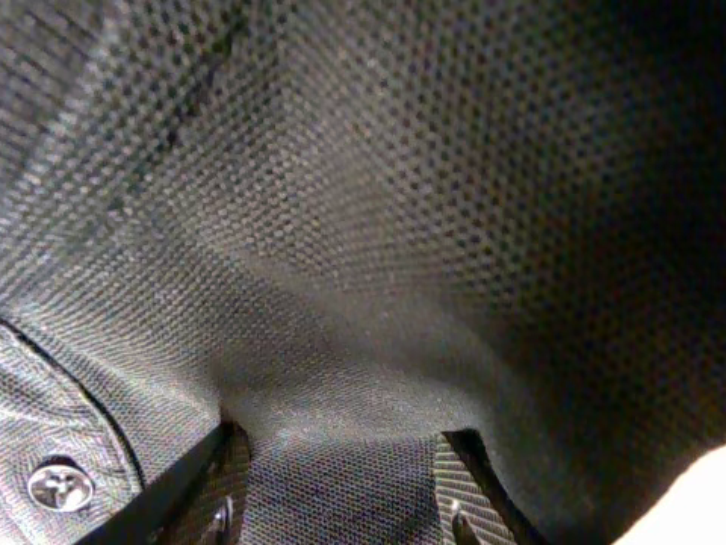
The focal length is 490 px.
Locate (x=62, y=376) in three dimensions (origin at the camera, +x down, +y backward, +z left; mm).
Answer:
(18, -84, 53)

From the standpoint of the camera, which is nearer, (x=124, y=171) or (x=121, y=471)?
(x=124, y=171)

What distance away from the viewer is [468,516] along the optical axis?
0.258ft

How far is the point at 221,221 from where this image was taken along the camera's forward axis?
0.068 m

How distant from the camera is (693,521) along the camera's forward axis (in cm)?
9.4

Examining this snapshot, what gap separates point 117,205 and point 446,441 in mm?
67

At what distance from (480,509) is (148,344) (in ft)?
0.188

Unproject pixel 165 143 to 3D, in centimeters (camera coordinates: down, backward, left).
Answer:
(-1.6, -5.9, 2.4)

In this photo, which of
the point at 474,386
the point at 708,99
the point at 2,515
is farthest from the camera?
the point at 2,515

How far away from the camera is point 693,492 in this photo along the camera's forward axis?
0.286 feet

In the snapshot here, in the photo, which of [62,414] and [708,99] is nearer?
[708,99]

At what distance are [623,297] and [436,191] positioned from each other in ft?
0.088

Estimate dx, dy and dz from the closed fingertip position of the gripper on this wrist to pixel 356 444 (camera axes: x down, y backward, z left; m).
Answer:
(-0.001, -0.001, -0.003)

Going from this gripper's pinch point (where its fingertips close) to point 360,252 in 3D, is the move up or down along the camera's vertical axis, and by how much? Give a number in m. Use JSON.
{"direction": "up", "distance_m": 0.037}

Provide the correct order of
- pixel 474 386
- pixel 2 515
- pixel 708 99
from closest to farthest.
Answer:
1. pixel 708 99
2. pixel 474 386
3. pixel 2 515

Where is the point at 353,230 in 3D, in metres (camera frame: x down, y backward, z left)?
(-0.006, -0.065, 0.001)

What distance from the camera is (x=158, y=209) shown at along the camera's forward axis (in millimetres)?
66

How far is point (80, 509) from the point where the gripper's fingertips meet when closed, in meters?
0.059

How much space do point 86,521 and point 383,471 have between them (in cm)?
6.6

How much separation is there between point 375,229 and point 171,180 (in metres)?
0.028

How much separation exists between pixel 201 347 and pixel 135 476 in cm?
3.9

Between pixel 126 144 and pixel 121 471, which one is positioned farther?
pixel 121 471

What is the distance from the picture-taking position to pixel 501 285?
6.4 cm

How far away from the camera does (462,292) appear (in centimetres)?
6.6

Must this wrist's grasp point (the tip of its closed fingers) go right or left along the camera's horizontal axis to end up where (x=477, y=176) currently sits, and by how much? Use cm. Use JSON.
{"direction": "right", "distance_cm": 1.8}

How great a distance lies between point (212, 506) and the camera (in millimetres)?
76

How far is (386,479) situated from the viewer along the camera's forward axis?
9.9 centimetres
